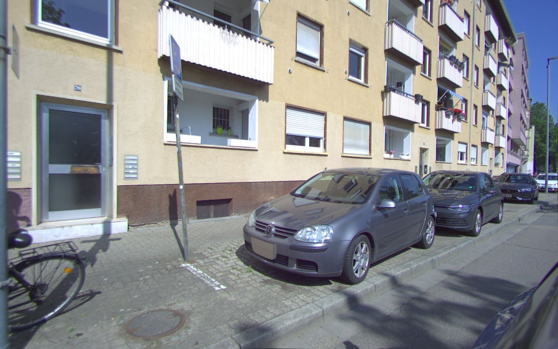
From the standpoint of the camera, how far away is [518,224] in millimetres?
8778

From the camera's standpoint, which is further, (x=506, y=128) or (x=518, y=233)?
(x=506, y=128)

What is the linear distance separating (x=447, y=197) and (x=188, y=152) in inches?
256

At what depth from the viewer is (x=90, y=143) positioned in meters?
5.67

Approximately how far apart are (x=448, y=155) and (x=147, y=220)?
18.2m

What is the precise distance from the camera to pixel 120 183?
5.79m

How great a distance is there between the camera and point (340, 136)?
1043 cm

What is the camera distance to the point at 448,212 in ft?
24.2

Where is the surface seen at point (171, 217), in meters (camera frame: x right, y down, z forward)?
(-2.33, 0.99, 6.49)

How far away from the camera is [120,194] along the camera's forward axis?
581 cm

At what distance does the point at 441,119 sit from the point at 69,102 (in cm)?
1675

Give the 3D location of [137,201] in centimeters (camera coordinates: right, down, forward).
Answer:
(-286, 60, 599)

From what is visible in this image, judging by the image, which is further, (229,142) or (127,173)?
(229,142)

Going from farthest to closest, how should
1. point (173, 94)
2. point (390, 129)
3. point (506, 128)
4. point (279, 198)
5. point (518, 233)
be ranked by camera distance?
point (506, 128) → point (390, 129) → point (518, 233) → point (279, 198) → point (173, 94)

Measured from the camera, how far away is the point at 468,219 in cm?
625

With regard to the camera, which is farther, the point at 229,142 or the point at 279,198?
the point at 229,142

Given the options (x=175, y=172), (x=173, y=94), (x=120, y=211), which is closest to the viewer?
(x=173, y=94)

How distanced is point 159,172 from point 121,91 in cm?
173

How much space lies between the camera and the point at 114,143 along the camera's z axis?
573cm

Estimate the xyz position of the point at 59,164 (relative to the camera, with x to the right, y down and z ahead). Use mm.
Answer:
(-3999, -115, 5342)

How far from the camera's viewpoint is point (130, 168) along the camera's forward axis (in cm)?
621

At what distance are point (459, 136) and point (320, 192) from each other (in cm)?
1778

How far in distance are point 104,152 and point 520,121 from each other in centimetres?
4299
